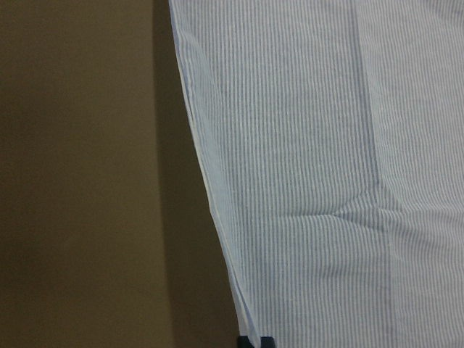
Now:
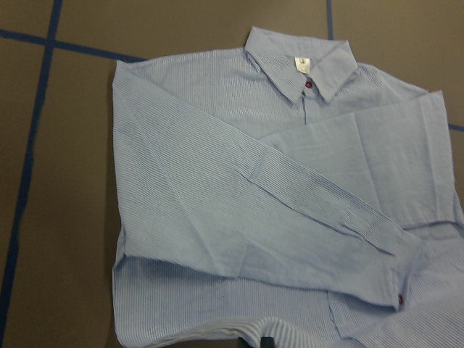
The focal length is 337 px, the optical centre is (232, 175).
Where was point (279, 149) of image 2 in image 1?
out of view
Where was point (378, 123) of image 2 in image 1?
out of view
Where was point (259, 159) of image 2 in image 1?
out of view
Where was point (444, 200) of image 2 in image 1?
out of view
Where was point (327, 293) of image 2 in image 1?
out of view
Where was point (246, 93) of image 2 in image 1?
out of view
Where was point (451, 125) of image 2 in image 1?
out of view
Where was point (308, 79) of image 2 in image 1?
out of view
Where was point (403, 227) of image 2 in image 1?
out of view
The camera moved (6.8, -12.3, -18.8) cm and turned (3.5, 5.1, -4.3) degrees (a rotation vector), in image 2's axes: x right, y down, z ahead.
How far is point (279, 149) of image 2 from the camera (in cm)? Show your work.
Match in image 1: out of view, so can't triangulate
Estimated depth ≈ 47.0 cm
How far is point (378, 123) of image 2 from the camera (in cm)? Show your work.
Match in image 1: out of view, so can't triangulate
Estimated depth ≈ 52.9 cm
